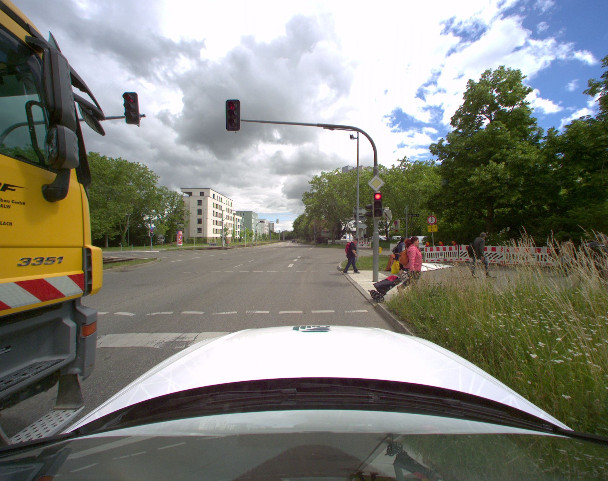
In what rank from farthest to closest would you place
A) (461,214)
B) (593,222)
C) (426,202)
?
(461,214), (426,202), (593,222)

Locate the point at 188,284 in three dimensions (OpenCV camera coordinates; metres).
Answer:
(-4.26, 1.58, 8.08)

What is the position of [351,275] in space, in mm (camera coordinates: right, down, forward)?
(1794, 1476, 9339)

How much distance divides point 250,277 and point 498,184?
1342 centimetres

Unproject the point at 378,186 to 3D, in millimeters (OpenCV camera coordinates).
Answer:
(2428, -1799, 7843)

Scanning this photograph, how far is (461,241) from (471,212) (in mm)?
2200

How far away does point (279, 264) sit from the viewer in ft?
45.1

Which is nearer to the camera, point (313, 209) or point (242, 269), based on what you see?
point (242, 269)

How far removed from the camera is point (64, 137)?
53.3 inches

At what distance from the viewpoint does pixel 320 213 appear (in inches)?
1835

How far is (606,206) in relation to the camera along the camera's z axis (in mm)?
9338

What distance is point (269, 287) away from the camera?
740cm

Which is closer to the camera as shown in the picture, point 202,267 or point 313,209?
point 202,267

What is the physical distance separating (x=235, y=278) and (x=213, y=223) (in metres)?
73.8

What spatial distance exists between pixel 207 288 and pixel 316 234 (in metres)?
44.1

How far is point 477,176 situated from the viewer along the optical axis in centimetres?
1247

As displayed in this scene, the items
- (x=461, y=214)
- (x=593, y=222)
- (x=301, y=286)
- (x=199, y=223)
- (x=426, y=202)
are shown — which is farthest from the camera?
(x=199, y=223)

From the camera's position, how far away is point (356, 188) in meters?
14.0

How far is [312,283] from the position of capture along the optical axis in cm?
800

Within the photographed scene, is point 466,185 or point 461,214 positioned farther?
point 461,214

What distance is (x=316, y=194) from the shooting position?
45946 mm

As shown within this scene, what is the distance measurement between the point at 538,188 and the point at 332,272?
12253 mm

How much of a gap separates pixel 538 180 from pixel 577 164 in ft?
4.71
